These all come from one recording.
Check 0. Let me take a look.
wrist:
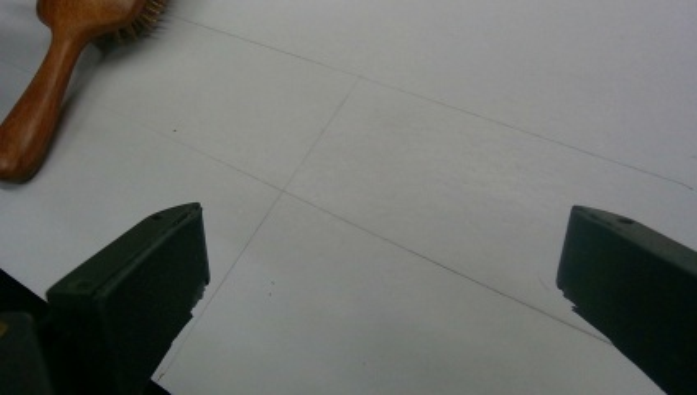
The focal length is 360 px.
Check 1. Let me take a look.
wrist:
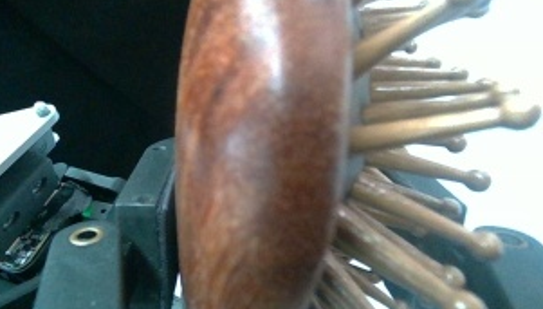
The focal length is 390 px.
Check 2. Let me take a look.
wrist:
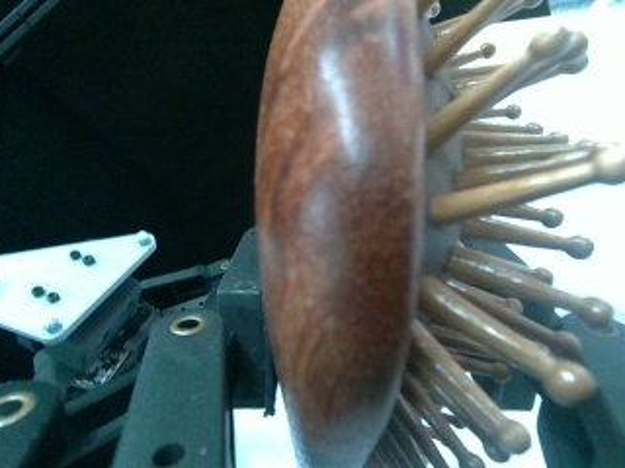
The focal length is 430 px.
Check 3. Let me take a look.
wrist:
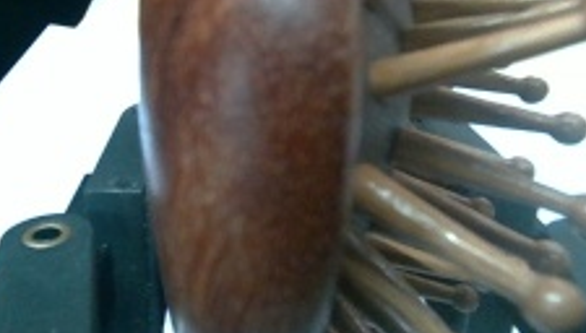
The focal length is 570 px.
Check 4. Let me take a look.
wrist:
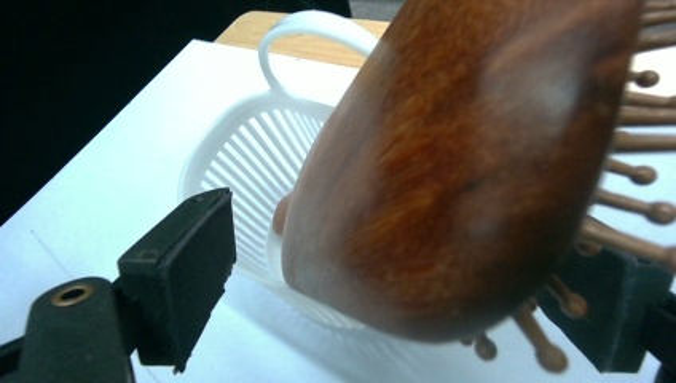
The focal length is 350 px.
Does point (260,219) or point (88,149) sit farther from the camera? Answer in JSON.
{"result": "point (88,149)"}
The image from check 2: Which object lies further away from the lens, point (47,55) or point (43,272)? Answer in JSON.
{"result": "point (47,55)"}
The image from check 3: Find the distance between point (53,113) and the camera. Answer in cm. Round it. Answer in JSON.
{"result_cm": 42}
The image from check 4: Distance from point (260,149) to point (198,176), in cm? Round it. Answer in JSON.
{"result_cm": 4}
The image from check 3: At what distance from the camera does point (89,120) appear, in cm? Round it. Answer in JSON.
{"result_cm": 40}
